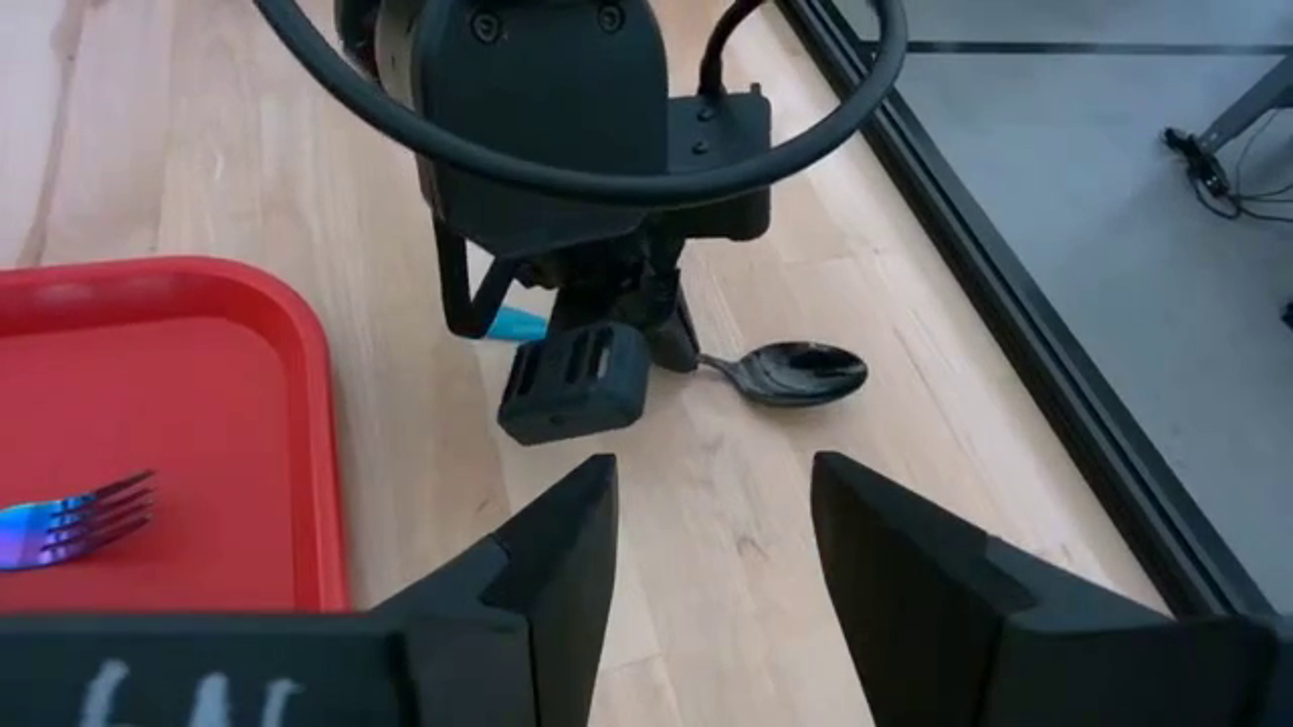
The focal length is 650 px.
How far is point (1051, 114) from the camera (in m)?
2.150
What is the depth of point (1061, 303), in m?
1.681
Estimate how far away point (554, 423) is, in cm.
21.8
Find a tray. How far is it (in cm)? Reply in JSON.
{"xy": [164, 350], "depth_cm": 28.7}
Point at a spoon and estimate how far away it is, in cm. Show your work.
Position in the image: (792, 374)
Edge pixels: (724, 374), (865, 374)
Apparent size = 865 − 724 = 141 px
Real size ≈ 7.1 cm
Distance = focal length × real size / apparent size = 650 × 7.1 / 141 = 32.7 cm
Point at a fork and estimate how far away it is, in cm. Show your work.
Position in the image: (55, 532)
Edge pixels: (70, 497), (85, 554)
Apparent size = √((85 − 70)² + (554 − 497)²) = 59 px
Real size ≈ 2.2 cm
Distance = focal length × real size / apparent size = 650 × 2.2 / 59 = 24.2 cm
